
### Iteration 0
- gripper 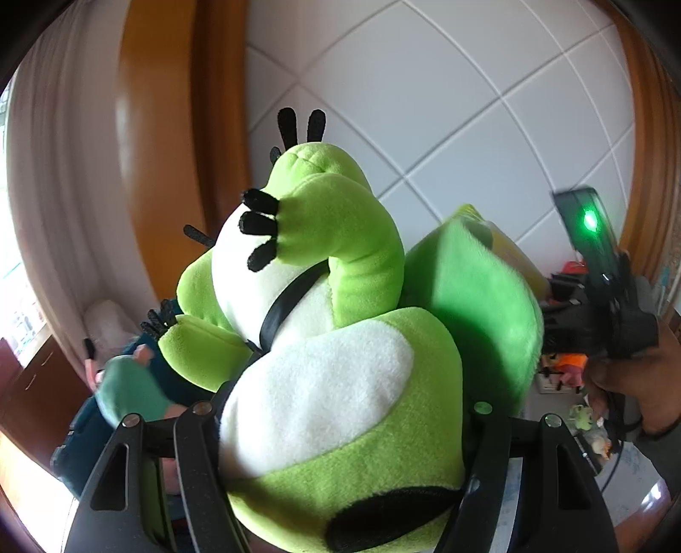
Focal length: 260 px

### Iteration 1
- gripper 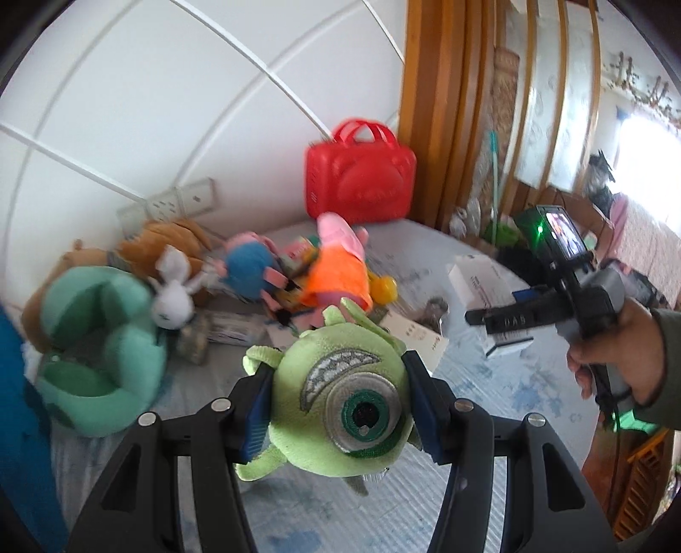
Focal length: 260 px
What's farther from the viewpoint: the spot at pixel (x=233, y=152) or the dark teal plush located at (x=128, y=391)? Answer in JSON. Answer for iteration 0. {"answer": "spot at pixel (x=233, y=152)"}
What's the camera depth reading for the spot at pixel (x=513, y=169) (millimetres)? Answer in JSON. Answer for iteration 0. {"answer_mm": 620}
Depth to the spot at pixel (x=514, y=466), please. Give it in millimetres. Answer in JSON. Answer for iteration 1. {"answer_mm": 52}
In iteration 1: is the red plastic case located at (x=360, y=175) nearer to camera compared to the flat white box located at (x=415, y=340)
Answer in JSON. {"answer": false}
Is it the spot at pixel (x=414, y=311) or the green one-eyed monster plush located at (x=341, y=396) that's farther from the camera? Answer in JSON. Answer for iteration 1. {"answer": "spot at pixel (x=414, y=311)"}
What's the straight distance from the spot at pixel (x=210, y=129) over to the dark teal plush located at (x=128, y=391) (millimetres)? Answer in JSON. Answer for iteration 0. {"answer_mm": 631}
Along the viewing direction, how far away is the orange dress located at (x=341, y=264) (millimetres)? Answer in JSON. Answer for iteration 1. {"answer_mm": 397}
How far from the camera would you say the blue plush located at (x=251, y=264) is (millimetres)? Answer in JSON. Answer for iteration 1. {"answer_mm": 401}
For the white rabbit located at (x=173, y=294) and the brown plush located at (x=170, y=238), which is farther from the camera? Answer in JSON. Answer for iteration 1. {"answer": "brown plush"}
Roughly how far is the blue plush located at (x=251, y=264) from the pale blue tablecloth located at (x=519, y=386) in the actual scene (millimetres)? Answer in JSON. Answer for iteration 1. {"answer_mm": 501}
